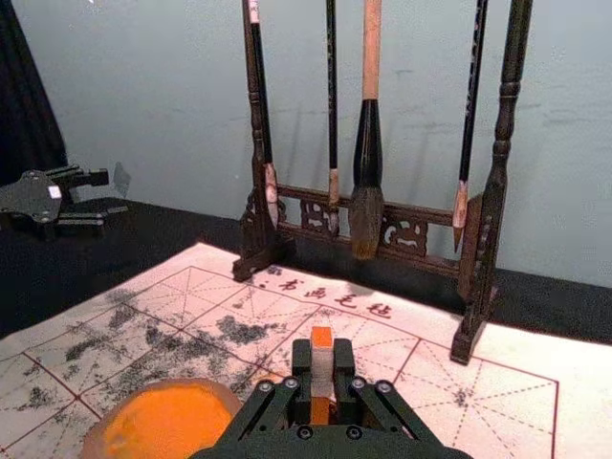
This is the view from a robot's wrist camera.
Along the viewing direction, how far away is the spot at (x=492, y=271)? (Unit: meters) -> 0.315
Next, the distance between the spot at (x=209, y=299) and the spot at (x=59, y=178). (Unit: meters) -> 0.198
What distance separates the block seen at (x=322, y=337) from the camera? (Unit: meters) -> 0.154
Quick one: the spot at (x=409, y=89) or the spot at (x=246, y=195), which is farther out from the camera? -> spot at (x=246, y=195)
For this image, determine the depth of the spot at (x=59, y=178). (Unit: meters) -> 0.382
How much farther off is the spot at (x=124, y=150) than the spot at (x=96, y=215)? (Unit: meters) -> 0.416
